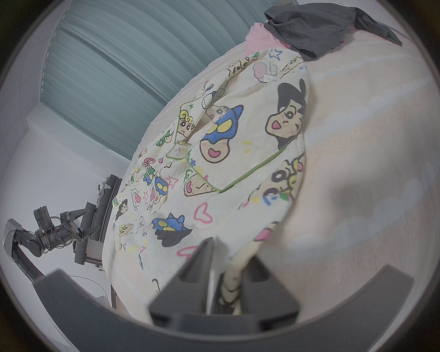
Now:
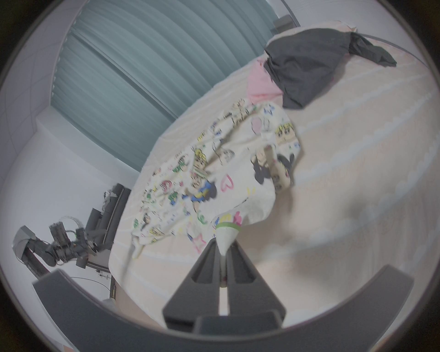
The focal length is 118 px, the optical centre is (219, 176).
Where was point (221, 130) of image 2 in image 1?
[214, 84]
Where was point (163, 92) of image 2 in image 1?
[155, 75]
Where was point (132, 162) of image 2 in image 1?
[126, 152]
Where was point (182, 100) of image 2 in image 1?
[177, 85]
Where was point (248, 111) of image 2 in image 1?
[249, 58]
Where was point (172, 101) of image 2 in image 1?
[164, 84]
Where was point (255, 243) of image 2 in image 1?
[274, 236]
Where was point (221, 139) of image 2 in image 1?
[212, 93]
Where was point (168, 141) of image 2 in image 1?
[158, 123]
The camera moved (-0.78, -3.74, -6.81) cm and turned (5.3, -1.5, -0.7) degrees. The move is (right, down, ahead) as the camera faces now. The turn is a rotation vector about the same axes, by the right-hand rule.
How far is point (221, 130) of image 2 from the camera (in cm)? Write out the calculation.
Same point in image 1: (214, 84)
Lens distortion: too large to triangulate
Depth ≈ 24.4 cm
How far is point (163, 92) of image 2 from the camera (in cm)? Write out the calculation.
Same point in image 1: (155, 75)
Lens distortion: too large to triangulate
Depth ≈ 117.5 cm
